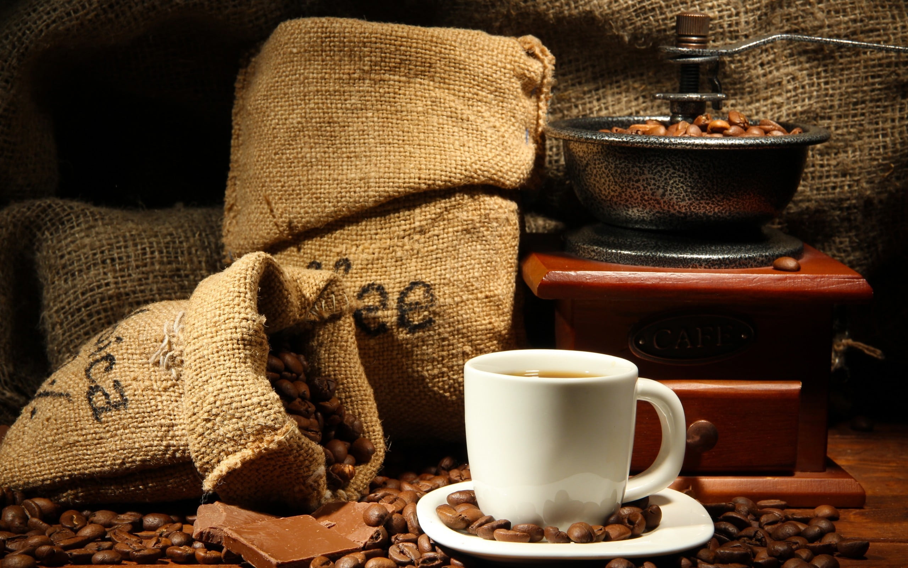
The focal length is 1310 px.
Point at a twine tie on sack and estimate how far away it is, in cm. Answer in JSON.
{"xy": [168, 348], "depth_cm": 60.7}
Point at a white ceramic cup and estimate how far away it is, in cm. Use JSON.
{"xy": [562, 436], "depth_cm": 54.2}
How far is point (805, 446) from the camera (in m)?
0.646
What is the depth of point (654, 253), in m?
0.644
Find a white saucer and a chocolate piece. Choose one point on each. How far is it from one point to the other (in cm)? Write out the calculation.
White saucer: at (655, 542), depth: about 54.0 cm
Chocolate piece: at (222, 521), depth: about 57.0 cm
Offset in the image plane: about 18.4 cm
Depth offset = 57.0 - 54.0 = 3.0 cm
Straight-line distance = sqrt(offset in the image plane^2 + depth offset^2) = sqrt(18.4^2 + 3.0^2) = 18.6 cm
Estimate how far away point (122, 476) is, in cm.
60.6
